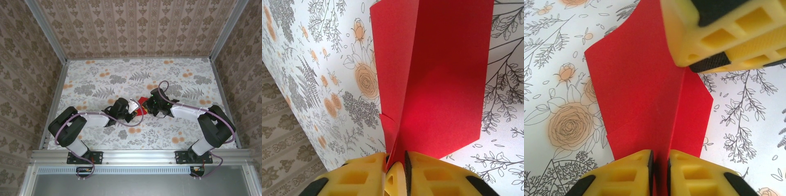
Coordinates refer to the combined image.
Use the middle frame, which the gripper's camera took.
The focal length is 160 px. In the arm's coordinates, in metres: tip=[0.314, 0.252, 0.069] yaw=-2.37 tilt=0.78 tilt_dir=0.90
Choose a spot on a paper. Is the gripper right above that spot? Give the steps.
Paper: at (446, 81)
Going straight down, the gripper lands at: (434, 124)
Gap right in the image ≈ 0.001 m
Gap up in the image ≈ 0.034 m
Image right, in the arm's axes = (cos(yaw), sin(yaw)) = (cos(-2.37), sin(-2.37)) = (-0.717, -0.697)
Image up, in the arm's axes = (-sin(yaw), cos(yaw)) = (0.697, -0.717)
Move = gap right · image right + gap up · image up = 0.001 · (-0.717, -0.697) + 0.034 · (0.697, -0.717) = (0.023, -0.025) m
Target = tip + move = (0.314, 0.252) + (0.023, -0.025) = (0.337, 0.227) m
Length of the move = √(0.023² + (-0.025)²) = 0.034 m
Lined up (within 0.02 m)? 0.034 ≥ 0.02, so no
